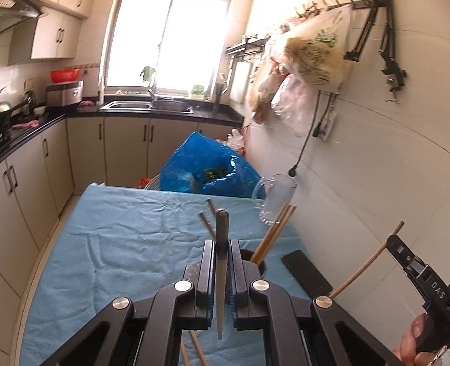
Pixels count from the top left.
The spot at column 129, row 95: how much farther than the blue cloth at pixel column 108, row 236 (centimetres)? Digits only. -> 125.7
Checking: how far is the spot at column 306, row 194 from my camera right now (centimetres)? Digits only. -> 76.6
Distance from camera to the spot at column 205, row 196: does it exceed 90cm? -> no
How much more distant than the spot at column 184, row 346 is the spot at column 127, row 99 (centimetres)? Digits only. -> 142.8
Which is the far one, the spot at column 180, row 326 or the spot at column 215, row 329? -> spot at column 215, row 329
